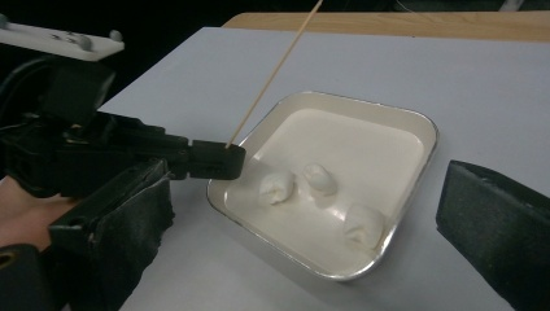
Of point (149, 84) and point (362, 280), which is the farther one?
point (149, 84)

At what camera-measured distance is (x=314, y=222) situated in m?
0.209

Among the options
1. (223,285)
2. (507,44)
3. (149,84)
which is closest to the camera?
(223,285)

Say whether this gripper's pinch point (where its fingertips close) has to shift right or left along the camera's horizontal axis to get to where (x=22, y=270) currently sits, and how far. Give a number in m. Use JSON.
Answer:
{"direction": "left", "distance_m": 0.054}

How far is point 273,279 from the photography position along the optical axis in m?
0.192

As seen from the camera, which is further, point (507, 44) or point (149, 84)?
point (149, 84)

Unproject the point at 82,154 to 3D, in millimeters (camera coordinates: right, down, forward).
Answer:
(-114, 0, 167)

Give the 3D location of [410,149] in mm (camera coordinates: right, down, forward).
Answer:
(108, -4, 223)

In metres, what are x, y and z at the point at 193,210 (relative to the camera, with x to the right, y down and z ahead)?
(-0.073, 0.050, 0.254)

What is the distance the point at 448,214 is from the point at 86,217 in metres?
0.097

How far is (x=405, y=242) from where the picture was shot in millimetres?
181

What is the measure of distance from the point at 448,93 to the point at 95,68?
0.904 feet

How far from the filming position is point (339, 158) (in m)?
0.240

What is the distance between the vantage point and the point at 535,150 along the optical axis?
194 millimetres

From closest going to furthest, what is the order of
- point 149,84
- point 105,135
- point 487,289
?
point 487,289
point 105,135
point 149,84

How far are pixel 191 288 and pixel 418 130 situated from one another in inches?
8.38

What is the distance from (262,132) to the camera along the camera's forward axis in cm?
27.6

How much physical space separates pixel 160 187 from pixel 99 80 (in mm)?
113

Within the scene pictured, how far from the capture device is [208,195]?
23.5cm

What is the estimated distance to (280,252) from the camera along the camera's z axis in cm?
18.8

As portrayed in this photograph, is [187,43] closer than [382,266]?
No

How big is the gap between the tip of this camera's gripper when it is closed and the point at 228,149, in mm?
103

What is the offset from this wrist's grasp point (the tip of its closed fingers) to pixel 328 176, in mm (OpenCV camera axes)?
(34, 10, 109)

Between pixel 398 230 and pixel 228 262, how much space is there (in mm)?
123

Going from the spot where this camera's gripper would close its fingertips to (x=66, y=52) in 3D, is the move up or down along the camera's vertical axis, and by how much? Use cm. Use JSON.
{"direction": "up", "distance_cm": 6.4}

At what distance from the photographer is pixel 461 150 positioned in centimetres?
21.1

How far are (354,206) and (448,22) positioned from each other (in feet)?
1.002
